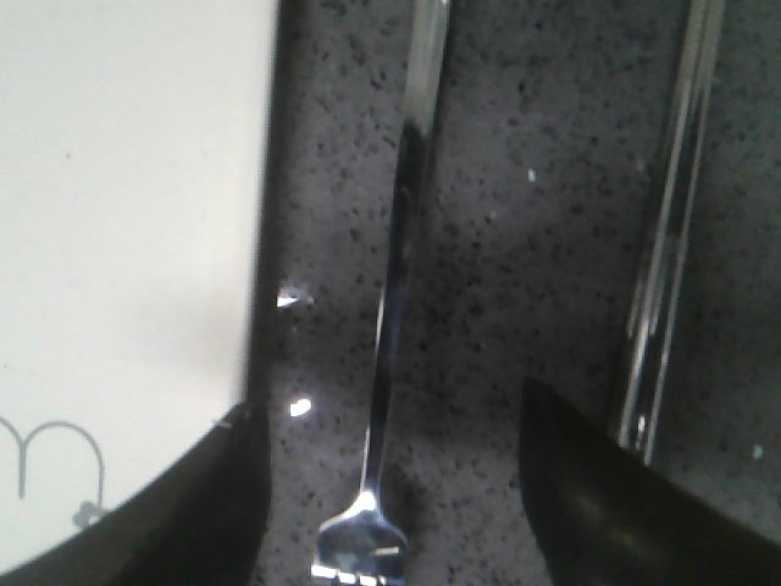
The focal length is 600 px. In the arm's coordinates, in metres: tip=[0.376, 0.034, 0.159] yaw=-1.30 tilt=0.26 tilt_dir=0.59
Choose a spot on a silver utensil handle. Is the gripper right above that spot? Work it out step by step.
Silver utensil handle: at (435, 25)
Spot straight below the gripper: (413, 378)
Error right in the image ≈ 0.007 m
Error up in the image ≈ 0.089 m
Image right, in the arm's axes = (cos(yaw), sin(yaw)) = (cos(-1.30), sin(-1.30)) = (0.267, -0.964)
Image up, in the arm's axes = (-sin(yaw), cos(yaw)) = (0.964, 0.267)
Move = error right × image right + error up × image up = 0.007 × (0.267, -0.964) + 0.089 × (0.964, 0.267) = (0.088, 0.017) m
Target = tip + move = (0.376, 0.034) + (0.088, 0.017) = (0.464, 0.051) m
Length of the move = √(0.088² + 0.017²) = 0.090 m
Lined up (within 0.02 m)? 0.090 ≥ 0.02, so no
